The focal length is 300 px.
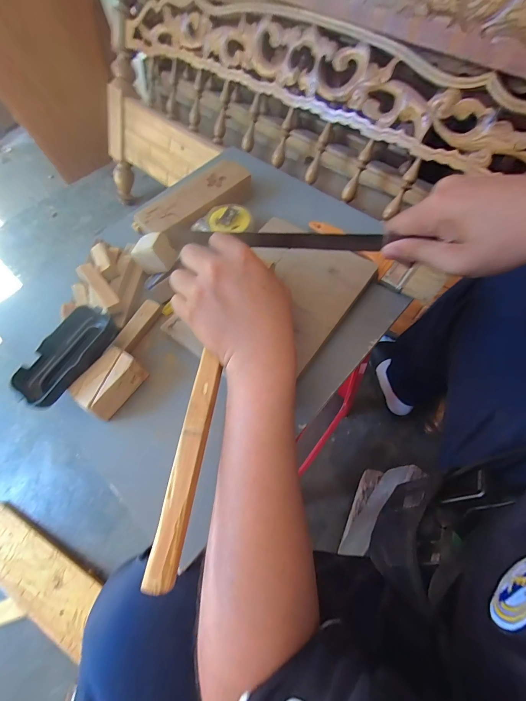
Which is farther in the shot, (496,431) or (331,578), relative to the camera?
(496,431)

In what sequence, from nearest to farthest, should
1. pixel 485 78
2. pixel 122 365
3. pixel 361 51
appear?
pixel 122 365 → pixel 485 78 → pixel 361 51

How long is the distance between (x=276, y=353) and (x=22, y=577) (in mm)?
852

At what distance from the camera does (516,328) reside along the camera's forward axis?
0.371 meters

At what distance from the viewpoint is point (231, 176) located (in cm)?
43.1

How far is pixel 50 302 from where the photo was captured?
3.514 feet

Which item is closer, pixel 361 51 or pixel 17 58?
pixel 361 51

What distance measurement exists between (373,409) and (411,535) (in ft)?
1.554

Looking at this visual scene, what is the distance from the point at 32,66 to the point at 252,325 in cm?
152.5

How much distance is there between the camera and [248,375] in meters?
0.232

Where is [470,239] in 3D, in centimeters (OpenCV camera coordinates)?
(15.3, -8.2, 22.0)

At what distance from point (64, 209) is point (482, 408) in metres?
1.548

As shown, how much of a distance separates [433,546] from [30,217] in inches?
64.75

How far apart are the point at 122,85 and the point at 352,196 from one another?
889 mm

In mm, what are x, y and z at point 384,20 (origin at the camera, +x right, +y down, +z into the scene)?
(219, -595, 537)

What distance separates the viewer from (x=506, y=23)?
46.4 centimetres

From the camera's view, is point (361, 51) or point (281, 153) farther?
point (281, 153)

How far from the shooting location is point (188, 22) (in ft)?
2.556

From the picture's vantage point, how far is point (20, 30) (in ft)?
3.252

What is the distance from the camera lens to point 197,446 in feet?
0.760

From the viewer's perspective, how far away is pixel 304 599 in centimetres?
19.7

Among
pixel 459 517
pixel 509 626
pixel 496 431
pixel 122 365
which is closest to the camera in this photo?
pixel 509 626

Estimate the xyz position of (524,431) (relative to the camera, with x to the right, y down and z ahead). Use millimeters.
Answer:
(313, 97, 357)
